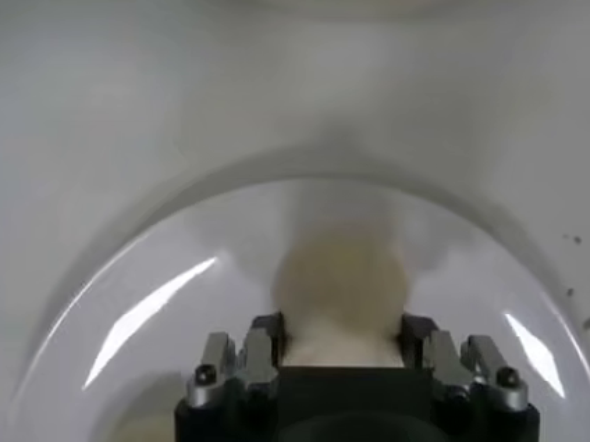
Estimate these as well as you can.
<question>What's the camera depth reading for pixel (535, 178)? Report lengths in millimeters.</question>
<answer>270 mm.</answer>
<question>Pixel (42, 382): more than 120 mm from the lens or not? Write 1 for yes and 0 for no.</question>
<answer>1</answer>
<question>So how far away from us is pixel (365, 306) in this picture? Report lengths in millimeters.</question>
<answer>248 mm.</answer>
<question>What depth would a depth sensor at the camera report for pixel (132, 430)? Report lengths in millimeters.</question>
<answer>230 mm.</answer>
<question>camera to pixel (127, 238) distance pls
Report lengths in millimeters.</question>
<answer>266 mm.</answer>
